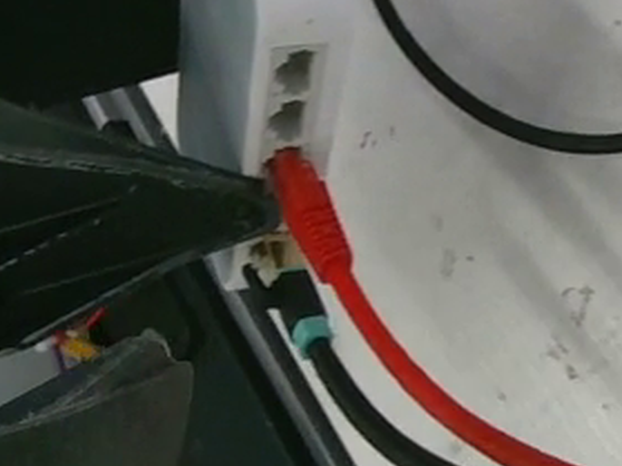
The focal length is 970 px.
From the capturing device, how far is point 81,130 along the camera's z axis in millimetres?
225

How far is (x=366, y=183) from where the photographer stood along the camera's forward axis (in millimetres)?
389

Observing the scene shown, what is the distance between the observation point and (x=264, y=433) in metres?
0.468

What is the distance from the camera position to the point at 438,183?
35.7cm

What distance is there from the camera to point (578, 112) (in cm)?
30.2

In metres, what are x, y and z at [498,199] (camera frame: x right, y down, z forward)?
(0.066, -0.012, 0.335)

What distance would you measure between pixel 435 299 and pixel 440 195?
0.133 ft

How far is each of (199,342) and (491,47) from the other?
23.7 centimetres

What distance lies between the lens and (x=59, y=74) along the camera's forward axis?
0.988 ft

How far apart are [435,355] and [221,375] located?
15.0cm

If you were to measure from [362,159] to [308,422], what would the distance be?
0.133 metres

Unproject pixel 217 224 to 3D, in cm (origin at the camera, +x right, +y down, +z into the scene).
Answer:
(-2.2, -0.2, 24.5)

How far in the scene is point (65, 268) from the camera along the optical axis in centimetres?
24.2

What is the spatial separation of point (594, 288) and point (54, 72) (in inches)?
7.07

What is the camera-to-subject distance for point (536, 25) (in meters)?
0.312

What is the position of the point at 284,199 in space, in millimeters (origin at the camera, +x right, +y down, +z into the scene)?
(-5, -8, 239)

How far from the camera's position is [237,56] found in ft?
0.757

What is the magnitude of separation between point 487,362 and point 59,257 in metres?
0.170
